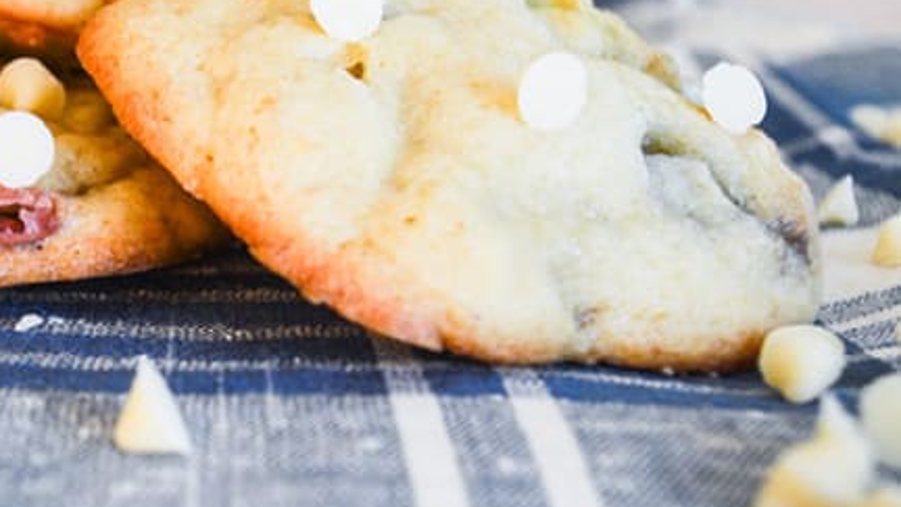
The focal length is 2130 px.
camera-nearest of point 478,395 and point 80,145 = Point 478,395.
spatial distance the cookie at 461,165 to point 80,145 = 4 cm.
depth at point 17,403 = 19 cm.
